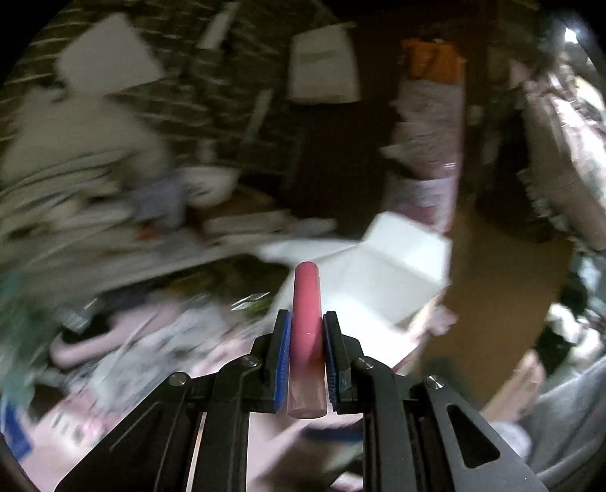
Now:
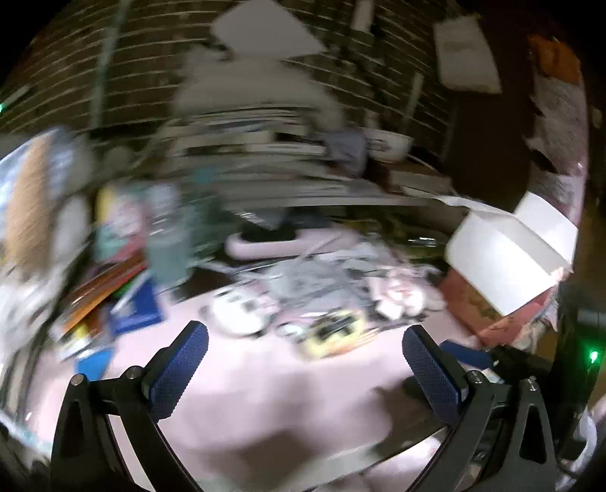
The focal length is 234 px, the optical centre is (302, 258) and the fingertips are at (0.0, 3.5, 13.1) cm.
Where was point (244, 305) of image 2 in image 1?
[73, 435]
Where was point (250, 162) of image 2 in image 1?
[58, 244]
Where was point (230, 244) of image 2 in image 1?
[53, 351]
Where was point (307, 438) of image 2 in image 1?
out of view
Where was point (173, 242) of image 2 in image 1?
[6, 372]
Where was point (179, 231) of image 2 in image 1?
[8, 354]
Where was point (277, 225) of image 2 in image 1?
[92, 316]
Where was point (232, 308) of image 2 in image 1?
[65, 442]
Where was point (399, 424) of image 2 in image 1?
out of view
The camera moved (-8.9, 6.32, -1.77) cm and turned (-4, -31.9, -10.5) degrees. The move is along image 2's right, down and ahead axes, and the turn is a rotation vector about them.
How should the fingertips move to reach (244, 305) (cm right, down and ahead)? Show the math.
In image 1: (73, 435)
Lens distortion: too large to triangulate
Depth by eye ≈ 18.8 cm
Right of the camera ≈ -4.9 cm
Down from the camera ≈ 3.9 cm
Offset = (right, down, depth) − fingertips = (-4.9, 3.9, 18.8) − (0.0, 3.5, 13.1) = (-4.9, 0.4, 5.7) cm
Between the fingers? no
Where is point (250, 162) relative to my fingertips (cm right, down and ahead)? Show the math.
In image 1: (58, 244)
Lens distortion: too large to triangulate
Depth by eye ≈ 30.9 cm
Right of the camera ≈ -7.5 cm
Down from the camera ≈ -13.7 cm
Offset = (right, down, depth) − fingertips = (-7.5, -13.7, 30.9) − (0.0, 3.5, 13.1) = (-7.5, -17.2, 17.8) cm
Between the fingers? no
